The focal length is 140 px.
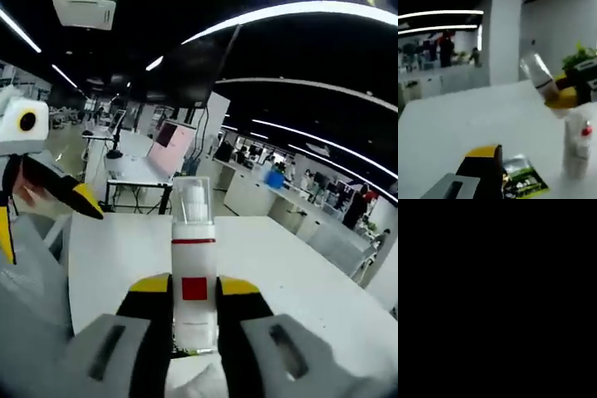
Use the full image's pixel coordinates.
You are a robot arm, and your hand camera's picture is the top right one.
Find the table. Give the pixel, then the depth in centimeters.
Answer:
(460, 121), 70.0 centimeters

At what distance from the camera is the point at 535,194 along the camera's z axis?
284mm

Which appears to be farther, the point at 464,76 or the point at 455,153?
the point at 464,76

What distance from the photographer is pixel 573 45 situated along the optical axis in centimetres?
223.7

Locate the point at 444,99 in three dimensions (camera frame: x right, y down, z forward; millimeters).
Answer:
(-401, 11, 1013)

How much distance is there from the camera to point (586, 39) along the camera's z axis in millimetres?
1967

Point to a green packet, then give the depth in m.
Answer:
(522, 180), 0.334 m

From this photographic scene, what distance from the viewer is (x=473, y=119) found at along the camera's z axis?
27.87 inches

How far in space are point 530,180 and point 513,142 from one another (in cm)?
19.0

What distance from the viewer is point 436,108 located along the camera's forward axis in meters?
0.876

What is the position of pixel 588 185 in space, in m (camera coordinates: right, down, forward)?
(0.198, 0.230, 0.258)

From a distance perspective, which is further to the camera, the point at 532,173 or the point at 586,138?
the point at 532,173

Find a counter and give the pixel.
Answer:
(426, 84)

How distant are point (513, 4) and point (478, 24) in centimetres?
222.5

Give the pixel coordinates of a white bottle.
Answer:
[575, 151]

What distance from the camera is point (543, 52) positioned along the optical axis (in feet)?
9.594

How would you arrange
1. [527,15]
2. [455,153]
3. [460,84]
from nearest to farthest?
[455,153], [460,84], [527,15]

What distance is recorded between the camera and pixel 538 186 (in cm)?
30.5

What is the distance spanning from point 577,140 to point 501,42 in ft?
9.149

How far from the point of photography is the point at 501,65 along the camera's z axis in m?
2.956

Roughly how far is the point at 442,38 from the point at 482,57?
228.9 cm
